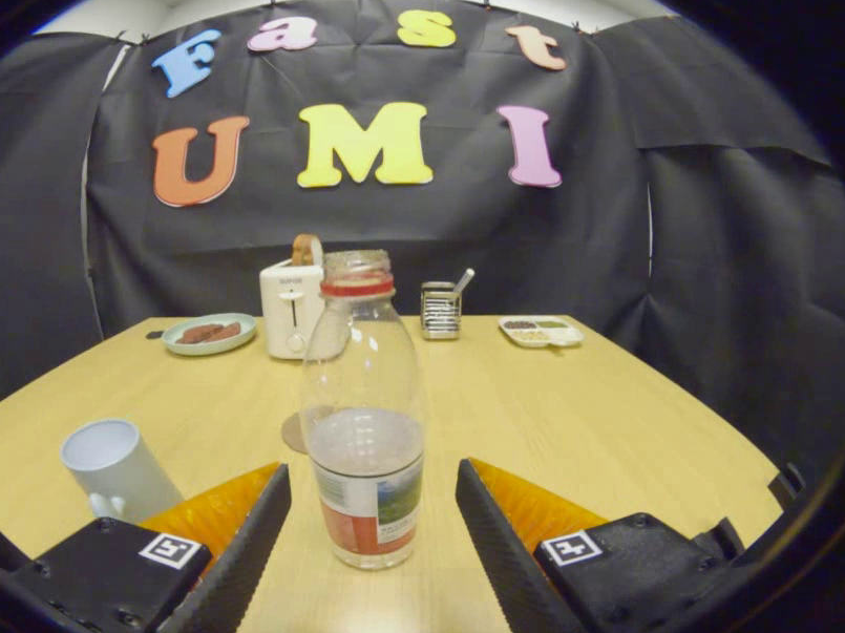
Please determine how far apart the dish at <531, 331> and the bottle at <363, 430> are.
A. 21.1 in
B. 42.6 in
A.
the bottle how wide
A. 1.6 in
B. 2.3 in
B.
